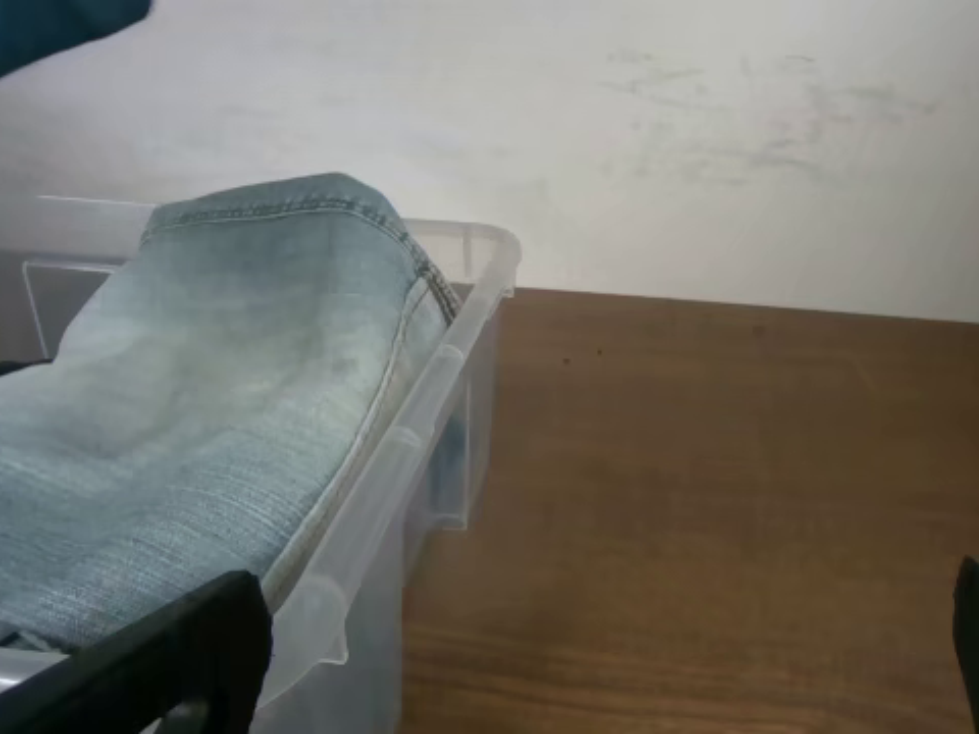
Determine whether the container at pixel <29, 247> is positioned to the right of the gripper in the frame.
No
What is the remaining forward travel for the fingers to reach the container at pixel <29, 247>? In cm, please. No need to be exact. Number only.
29
